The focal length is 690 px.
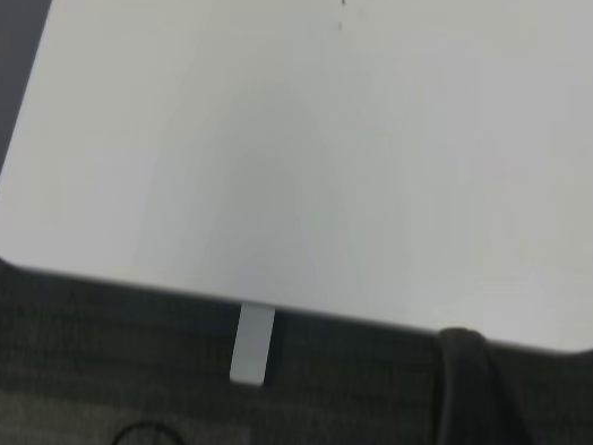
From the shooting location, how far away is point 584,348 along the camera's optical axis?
17.63 inches

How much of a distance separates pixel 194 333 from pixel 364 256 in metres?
0.861

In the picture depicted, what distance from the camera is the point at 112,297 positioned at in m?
1.307

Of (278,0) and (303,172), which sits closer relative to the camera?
(303,172)

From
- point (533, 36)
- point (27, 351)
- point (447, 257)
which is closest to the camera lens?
point (447, 257)

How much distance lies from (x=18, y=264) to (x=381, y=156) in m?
0.261

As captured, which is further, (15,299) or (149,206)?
(15,299)

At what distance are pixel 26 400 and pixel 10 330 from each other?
133mm

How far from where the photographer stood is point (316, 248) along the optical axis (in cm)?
47.4

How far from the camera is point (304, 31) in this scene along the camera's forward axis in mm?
522

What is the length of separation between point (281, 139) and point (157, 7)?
0.476 feet

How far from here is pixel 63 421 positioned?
1.246m

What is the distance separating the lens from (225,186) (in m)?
0.489

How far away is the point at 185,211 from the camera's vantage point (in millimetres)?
485

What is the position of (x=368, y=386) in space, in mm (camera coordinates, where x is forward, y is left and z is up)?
(1237, -128, -293)

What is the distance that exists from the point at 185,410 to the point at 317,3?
2.940ft

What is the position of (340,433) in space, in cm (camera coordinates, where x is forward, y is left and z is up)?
(121.6, -7.6, -36.8)

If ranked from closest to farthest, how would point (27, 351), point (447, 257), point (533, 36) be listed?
point (447, 257), point (533, 36), point (27, 351)

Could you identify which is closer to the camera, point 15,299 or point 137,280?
point 137,280

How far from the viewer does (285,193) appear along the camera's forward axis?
48.6cm

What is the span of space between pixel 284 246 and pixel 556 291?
183mm

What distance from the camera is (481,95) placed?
0.502 meters

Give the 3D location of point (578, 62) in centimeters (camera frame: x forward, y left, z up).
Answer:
(50.6, -20.6, 11.7)
